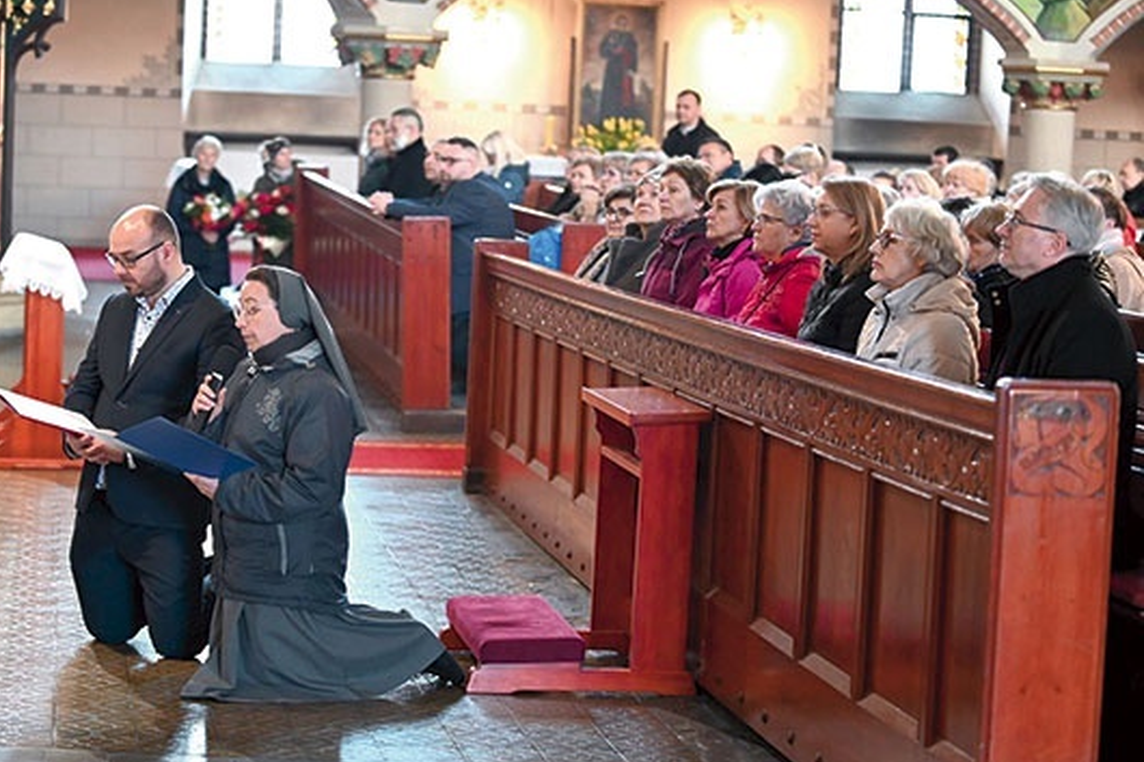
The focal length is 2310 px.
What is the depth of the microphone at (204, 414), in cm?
625.8
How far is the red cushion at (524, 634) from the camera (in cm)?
646.5
